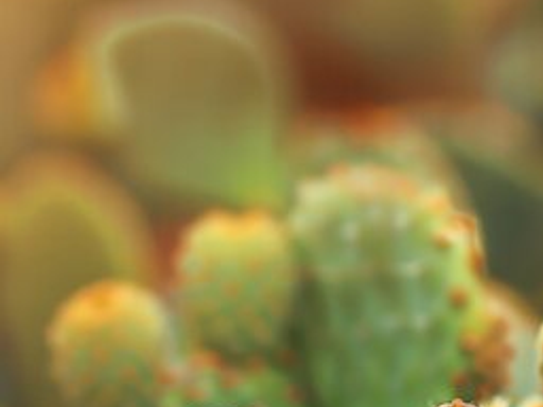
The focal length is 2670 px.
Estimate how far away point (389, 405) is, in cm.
45.4
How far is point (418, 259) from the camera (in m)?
0.471
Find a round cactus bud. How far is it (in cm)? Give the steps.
Location: (236, 285)
Endpoints: (228, 215), (247, 359)
Size in pixels = √((247 - 228)² + (359 - 215)²) = 145 px
Physical size ≈ 2.6 cm
Depth = focal length × physical size / size in pixels = 2670 × 2.6 / 145 = 47.9 cm
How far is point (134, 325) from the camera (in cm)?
47.0
